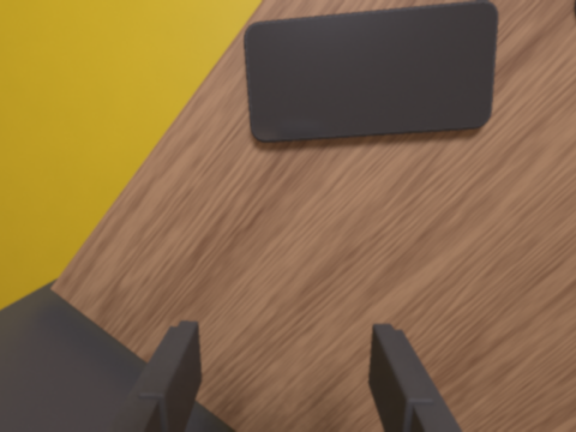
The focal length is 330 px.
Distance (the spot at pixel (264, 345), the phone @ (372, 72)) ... 19.4 cm
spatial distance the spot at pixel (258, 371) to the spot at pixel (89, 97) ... 111.8 cm
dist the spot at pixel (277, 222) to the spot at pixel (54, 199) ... 120.1 cm
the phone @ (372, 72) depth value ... 19.1 cm
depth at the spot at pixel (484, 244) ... 21.9 cm
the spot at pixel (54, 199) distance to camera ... 111.4 cm
